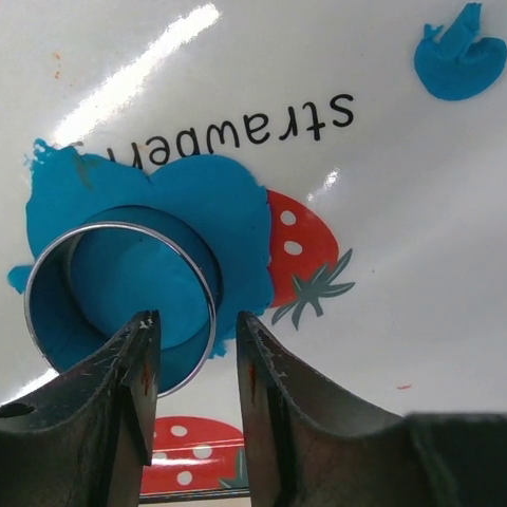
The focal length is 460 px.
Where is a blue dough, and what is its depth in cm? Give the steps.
Pixel: (459, 63)
Edge pixels: (446, 29), (478, 93)
Span in the image = √((478 − 446)² + (93 − 29)²) = 72 px
Physical span ≈ 2.4 cm
Depth = focal length × physical span ÷ span in the image = 460 × 2.4 ÷ 72 = 15.3 cm
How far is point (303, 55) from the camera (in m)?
0.15
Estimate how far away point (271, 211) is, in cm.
17.6
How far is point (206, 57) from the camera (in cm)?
15.8
